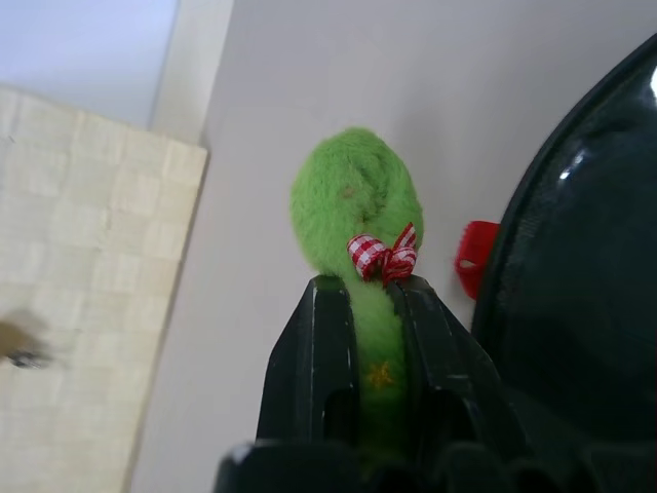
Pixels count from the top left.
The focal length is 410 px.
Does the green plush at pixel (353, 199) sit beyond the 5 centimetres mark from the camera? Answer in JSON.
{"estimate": true}
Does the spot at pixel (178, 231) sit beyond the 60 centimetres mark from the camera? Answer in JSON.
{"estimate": false}
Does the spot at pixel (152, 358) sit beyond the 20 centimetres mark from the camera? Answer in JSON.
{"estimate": true}
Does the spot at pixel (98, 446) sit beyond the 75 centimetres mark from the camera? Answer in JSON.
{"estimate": false}
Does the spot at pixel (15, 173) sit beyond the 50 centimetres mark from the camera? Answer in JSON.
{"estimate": false}
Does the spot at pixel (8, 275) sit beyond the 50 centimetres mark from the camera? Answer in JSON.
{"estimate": false}
